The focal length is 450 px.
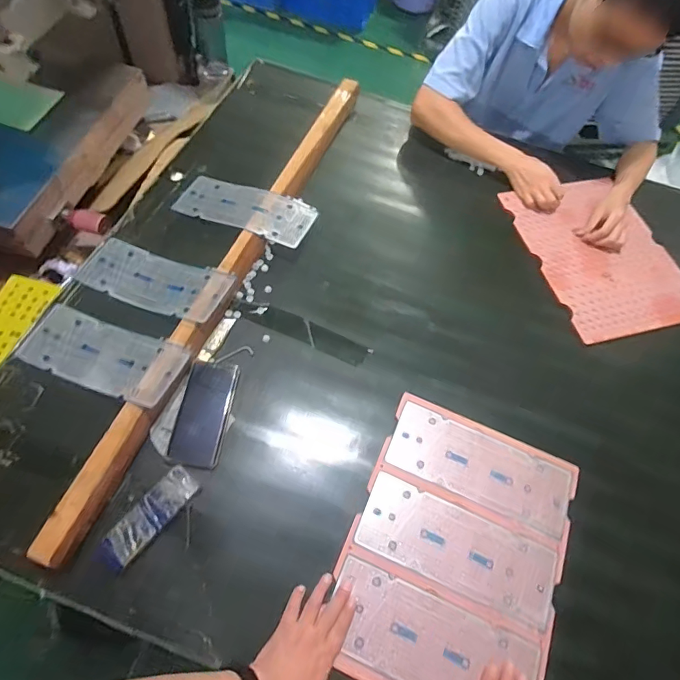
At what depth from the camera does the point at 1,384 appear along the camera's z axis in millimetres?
681

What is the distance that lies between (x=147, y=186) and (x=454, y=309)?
0.660 m

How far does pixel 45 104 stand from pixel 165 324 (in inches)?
21.89

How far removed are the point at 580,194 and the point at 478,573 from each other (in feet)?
2.620

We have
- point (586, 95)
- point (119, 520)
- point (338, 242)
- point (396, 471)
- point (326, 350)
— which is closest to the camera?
point (119, 520)

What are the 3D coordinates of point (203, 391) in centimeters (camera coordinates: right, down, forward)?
(-21.3, 8.0, 70.2)

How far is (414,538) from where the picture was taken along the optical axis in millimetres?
626

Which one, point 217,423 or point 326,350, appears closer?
point 217,423

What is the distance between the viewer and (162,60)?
3.896 ft

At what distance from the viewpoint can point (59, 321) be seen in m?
0.742

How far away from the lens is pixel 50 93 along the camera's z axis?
0.882m

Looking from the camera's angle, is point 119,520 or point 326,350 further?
point 326,350

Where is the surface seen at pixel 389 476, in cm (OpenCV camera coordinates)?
(7.3, 20.1, 66.4)

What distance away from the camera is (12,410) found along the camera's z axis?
66.6 centimetres

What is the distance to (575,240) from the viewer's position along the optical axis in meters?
0.914

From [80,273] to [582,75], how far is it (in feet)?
3.649

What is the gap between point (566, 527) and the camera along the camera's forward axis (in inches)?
25.54

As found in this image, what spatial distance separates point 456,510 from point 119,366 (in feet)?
1.797

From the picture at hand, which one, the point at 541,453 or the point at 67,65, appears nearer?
the point at 541,453

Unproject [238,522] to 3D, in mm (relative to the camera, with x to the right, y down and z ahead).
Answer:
(-141, 254, 626)

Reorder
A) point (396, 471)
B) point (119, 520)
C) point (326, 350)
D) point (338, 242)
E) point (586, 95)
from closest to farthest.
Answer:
1. point (119, 520)
2. point (396, 471)
3. point (326, 350)
4. point (338, 242)
5. point (586, 95)

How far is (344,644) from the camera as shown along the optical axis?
561mm

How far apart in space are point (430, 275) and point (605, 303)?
0.332m
